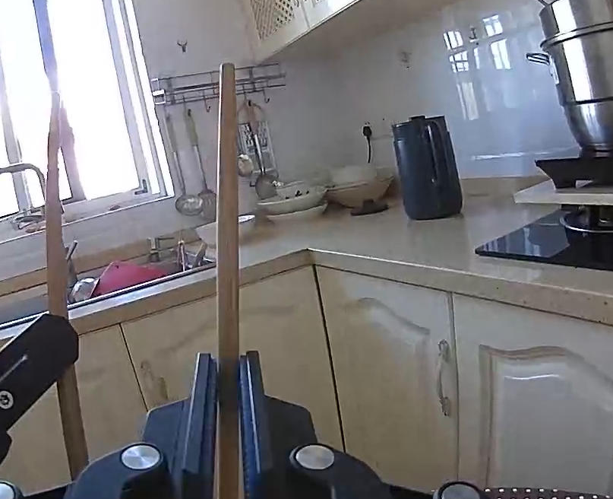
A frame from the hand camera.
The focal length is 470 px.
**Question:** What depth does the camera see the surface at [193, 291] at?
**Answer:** 86 cm.

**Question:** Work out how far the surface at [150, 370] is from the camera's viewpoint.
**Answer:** 83 cm.

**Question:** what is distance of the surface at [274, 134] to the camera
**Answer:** 149 cm.

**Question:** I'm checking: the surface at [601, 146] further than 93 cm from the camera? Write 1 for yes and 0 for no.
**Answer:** 0

